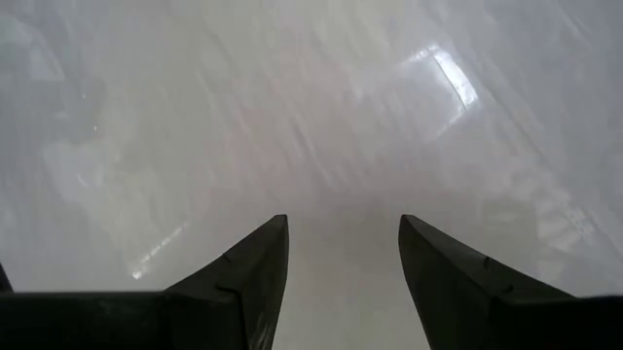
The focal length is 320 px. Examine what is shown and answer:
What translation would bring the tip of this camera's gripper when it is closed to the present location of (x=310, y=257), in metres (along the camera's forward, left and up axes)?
(0.040, 0.013, -0.019)

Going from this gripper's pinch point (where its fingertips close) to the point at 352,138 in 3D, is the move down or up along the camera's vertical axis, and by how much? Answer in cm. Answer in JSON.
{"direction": "up", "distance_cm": 3.6}

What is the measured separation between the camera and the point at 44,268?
0.631ft

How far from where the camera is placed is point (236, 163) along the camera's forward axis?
15.8 centimetres

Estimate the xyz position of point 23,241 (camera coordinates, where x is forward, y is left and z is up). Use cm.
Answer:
(19.7, 18.2, -4.0)

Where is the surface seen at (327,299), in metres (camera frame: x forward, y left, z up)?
(0.147, -0.006, -0.057)

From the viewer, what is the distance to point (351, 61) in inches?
5.61

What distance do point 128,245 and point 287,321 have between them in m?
0.098

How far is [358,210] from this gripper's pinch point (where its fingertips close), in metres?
0.035

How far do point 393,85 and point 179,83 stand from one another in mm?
109

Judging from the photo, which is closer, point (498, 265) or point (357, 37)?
point (498, 265)

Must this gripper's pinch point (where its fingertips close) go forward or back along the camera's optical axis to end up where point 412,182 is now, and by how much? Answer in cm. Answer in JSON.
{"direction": "forward", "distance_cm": 2.8}

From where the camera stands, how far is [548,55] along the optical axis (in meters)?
0.123

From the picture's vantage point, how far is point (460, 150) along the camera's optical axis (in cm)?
13.2

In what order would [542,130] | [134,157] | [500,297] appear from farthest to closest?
[134,157] > [542,130] > [500,297]

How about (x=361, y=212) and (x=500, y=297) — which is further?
(x=361, y=212)

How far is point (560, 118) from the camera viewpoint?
0.123m

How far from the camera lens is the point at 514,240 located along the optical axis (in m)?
0.128

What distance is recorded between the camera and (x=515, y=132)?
0.416 feet

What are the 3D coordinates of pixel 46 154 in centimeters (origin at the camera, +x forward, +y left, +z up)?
(19.1, 16.3, 1.4)

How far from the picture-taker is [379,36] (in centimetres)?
13.9

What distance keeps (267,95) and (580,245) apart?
5.73 inches

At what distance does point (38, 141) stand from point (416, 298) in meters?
0.230

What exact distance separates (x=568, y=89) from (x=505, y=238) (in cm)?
6.3

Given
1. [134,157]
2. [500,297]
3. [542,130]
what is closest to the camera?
[500,297]

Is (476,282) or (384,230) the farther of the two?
(384,230)
